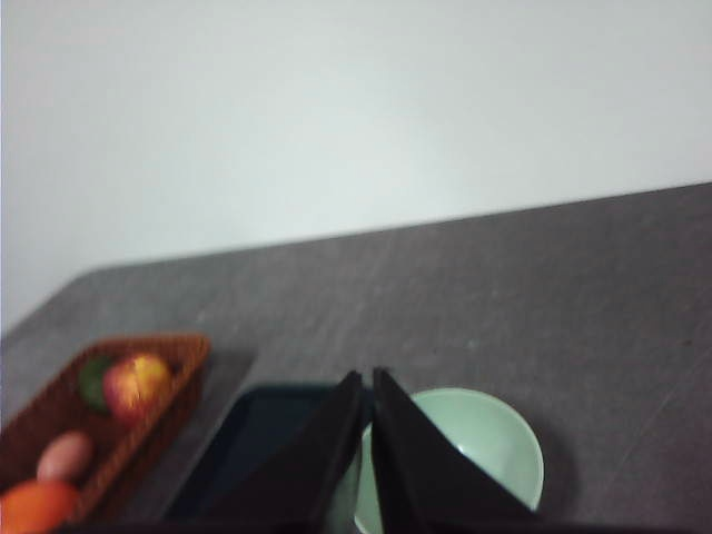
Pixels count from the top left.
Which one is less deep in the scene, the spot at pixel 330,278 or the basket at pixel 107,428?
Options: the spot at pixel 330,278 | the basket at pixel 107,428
the basket at pixel 107,428
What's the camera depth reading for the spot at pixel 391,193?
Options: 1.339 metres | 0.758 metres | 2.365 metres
0.758 metres
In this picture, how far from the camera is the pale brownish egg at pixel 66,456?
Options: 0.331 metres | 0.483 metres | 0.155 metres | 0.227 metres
0.483 metres
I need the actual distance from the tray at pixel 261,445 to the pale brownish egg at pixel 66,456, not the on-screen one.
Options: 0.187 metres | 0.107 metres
0.187 metres
